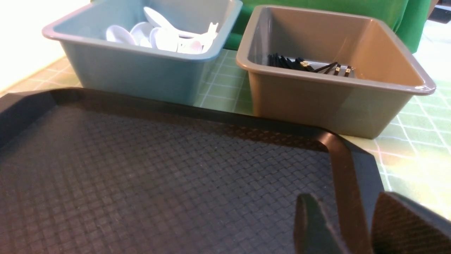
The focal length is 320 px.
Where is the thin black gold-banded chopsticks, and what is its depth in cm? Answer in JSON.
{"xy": [292, 63], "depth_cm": 53.5}
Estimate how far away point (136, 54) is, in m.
0.359
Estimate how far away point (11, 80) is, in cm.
44.8
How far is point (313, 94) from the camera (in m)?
0.342
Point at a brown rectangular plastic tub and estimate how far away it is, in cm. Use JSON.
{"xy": [316, 102], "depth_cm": 35.0}
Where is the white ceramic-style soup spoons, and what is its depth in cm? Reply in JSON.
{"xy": [165, 35], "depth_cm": 52.5}
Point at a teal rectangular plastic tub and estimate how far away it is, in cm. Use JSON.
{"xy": [141, 70], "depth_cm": 37.8}
